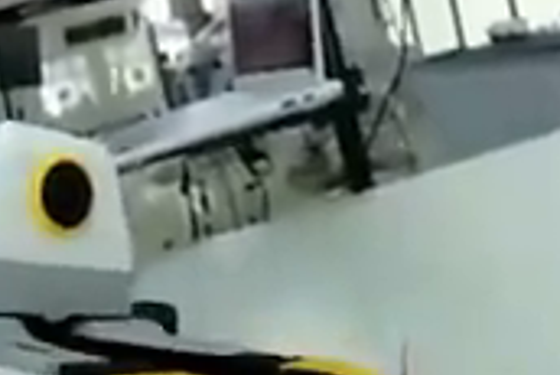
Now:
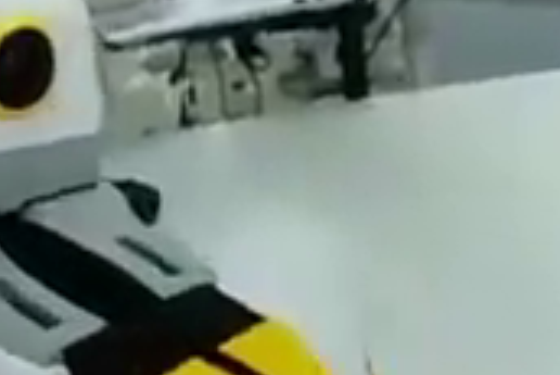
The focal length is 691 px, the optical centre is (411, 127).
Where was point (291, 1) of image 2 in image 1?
[281, 105]
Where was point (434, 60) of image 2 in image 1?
[436, 135]
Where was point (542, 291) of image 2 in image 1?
[552, 349]
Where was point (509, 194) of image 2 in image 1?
[514, 259]
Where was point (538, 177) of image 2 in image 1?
[541, 239]
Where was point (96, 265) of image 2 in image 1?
moved
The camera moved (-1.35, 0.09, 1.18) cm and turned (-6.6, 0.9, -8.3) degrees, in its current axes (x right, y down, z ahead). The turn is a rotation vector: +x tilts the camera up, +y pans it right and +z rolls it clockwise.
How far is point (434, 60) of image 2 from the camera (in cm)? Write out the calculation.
In image 1: (436, 135)
Lens distortion: small
With the camera's turn undone = (436, 135) rotated by (6.6, -0.9, 8.3) degrees = (430, 58)
Disparity in x = 430 - 434 = -4 px, too small to triangulate
Depth by eye ≈ 331.7 cm
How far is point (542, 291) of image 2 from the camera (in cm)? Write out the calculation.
In image 1: (552, 349)
Lens distortion: too large to triangulate
Depth by eye ≈ 34.4 cm
